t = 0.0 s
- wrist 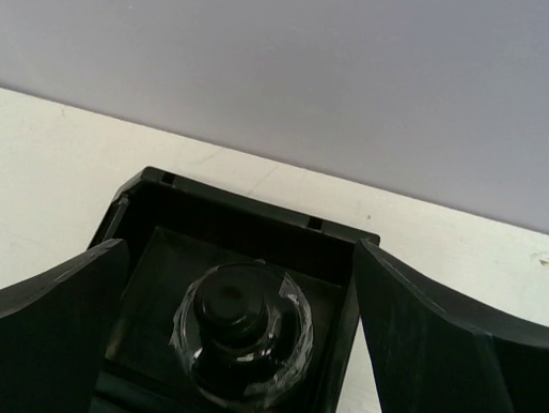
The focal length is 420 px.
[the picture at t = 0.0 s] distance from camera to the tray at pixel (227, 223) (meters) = 0.256
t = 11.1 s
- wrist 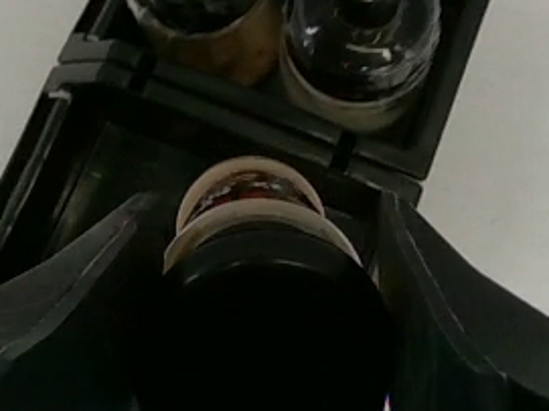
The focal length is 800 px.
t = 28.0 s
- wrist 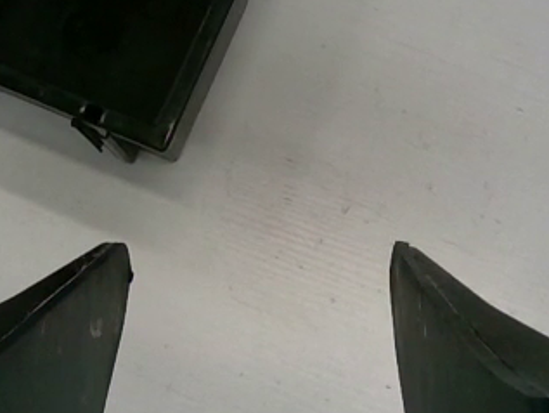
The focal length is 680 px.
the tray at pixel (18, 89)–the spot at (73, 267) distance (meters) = 0.190
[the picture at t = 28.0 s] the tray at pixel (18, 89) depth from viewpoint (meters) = 0.291
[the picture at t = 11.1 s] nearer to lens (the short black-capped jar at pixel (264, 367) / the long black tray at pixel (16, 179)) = short black-capped jar
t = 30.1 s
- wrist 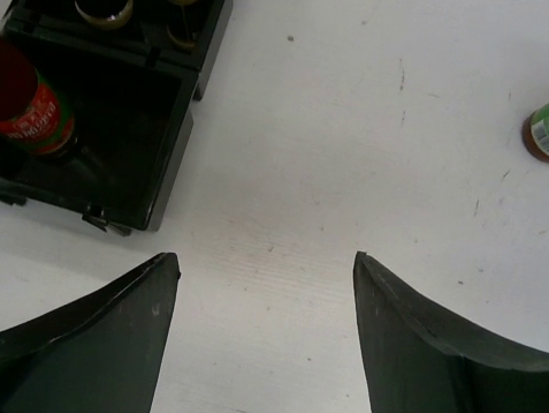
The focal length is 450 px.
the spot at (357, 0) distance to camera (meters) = 0.437
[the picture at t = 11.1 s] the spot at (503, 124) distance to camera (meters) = 0.400
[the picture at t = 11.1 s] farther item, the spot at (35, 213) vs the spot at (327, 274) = spot at (35, 213)
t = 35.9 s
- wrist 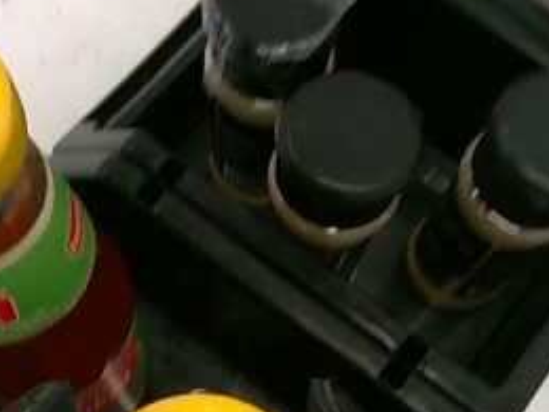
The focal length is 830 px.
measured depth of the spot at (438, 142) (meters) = 0.345
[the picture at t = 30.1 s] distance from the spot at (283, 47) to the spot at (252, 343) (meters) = 0.264
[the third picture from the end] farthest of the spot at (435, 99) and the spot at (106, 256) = spot at (435, 99)
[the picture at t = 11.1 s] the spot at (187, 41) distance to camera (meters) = 0.322
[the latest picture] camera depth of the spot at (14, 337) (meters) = 0.173
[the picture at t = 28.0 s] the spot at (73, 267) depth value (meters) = 0.127
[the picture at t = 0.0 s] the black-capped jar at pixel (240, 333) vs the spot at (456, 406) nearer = spot at (456, 406)
